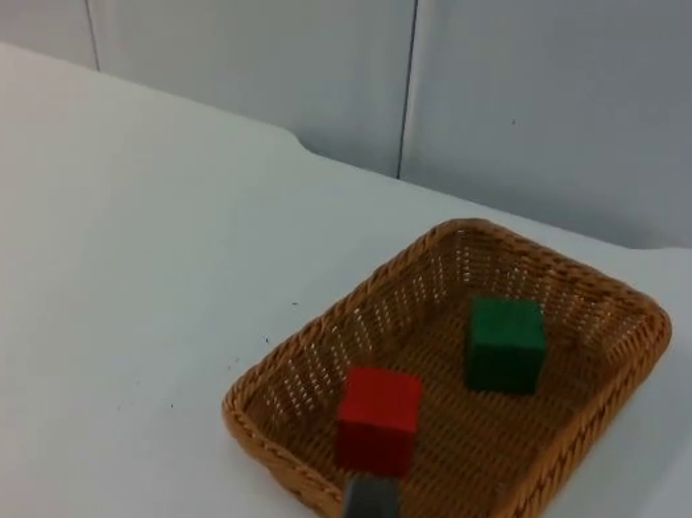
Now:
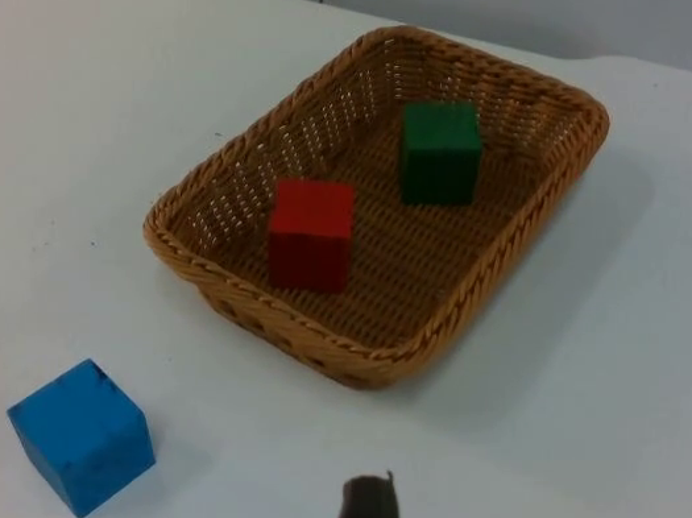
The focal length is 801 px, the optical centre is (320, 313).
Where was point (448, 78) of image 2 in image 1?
[515, 269]
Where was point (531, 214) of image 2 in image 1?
[593, 421]
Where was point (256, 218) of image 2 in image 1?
[326, 394]
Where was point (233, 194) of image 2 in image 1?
[307, 373]
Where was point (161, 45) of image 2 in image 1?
[249, 213]
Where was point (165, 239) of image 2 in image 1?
[241, 420]
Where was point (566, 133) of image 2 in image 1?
[629, 334]
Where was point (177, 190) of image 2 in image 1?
[255, 371]
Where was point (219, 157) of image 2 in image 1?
[296, 340]
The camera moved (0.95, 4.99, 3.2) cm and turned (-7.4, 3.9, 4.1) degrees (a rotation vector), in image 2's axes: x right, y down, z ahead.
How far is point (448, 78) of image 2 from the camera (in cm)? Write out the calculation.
In image 1: (515, 269)
Lens distortion: small
With the camera's turn undone = (515, 269) rotated by (7.4, -3.9, -4.1) degrees = (453, 153)
Shift in y = 153 - 78 = 75 px
Pixels from centre = 153 - 313 = -160 px
Depth = (focal length * move down - pixels from centre * move ahead) / shift = (801 * 4.99 - (-160) * 3.2) / 75 = (3996.99 - (-512)) / 75 = 4508.99 / 75 = 60.1 cm
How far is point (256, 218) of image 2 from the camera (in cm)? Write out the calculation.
In image 1: (326, 394)
Lens distortion: small
With the camera's turn undone = (326, 394) rotated by (7.4, -3.9, -4.1) degrees = (274, 292)
Shift in y = 292 - 218 = 74 px
Pixels from centre = 292 - 313 = -21 px
Depth = (focal length * move down - pixels from centre * move ahead) / shift = (801 * 4.99 - (-21) * 3.2) / 74 = (3996.99 - (-67.2)) / 74 = 4064.19 / 74 = 54.9 cm
